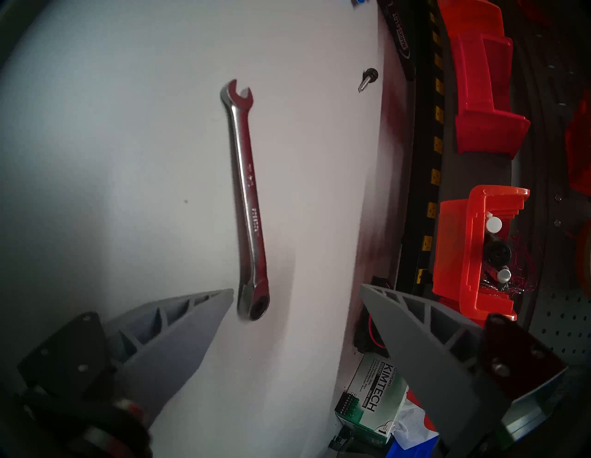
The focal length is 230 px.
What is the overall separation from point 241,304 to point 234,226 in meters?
0.045

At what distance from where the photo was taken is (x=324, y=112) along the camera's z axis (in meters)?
0.167

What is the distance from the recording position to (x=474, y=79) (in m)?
0.174

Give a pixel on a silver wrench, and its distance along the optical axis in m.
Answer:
(249,191), 0.114 m

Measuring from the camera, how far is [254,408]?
144 millimetres

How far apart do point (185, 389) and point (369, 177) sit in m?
0.250

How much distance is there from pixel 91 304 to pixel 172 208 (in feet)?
0.153

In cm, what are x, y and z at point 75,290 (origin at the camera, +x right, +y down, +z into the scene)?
(-7.4, 2.2, 6.4)

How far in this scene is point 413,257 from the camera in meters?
0.419

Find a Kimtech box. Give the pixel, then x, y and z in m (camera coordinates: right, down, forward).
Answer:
(374, 400), at (0.113, 0.237, 0.274)

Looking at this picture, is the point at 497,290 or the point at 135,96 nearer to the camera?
the point at 135,96

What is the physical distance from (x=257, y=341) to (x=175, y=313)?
80 millimetres

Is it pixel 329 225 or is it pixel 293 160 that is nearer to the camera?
pixel 293 160

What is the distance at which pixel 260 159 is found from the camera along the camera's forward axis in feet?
0.405

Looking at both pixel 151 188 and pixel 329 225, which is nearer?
pixel 151 188

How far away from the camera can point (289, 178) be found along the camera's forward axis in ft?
0.473

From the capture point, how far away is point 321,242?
0.185m

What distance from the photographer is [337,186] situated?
19.6 cm

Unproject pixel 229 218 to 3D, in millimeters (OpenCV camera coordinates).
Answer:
(-31, -4, 112)
